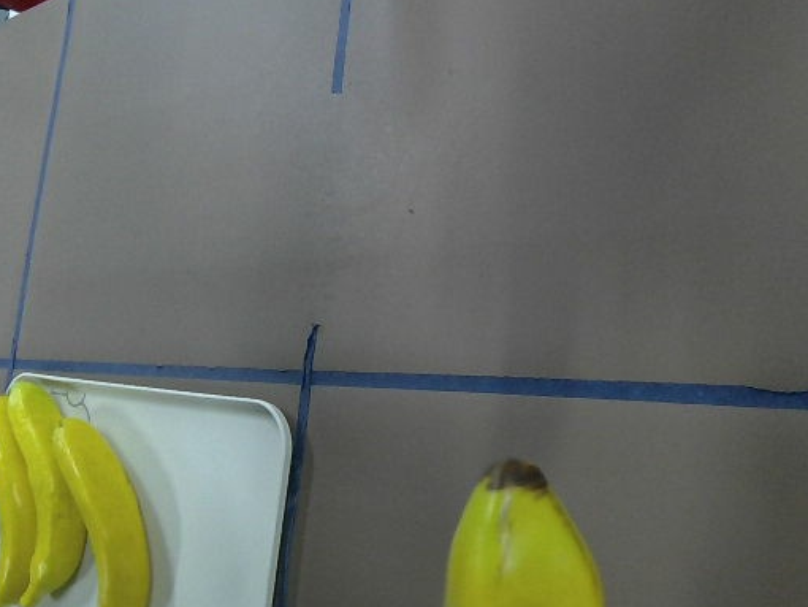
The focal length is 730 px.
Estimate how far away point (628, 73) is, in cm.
40.6
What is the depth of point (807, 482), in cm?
32.5
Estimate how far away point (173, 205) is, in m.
0.620
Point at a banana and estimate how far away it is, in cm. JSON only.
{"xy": [97, 481], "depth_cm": 56.1}
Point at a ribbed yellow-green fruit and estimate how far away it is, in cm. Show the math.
Position in the image: (13, 493)
Opposite edges: (9, 417), (12, 604)
Apparent size = sqrt((12 - 9)^2 + (604 - 417)^2) = 187 px
True size ≈ 15.9 cm
Depth = focal length * true size / apparent size = 730 * 15.9 / 187 = 62.1 cm
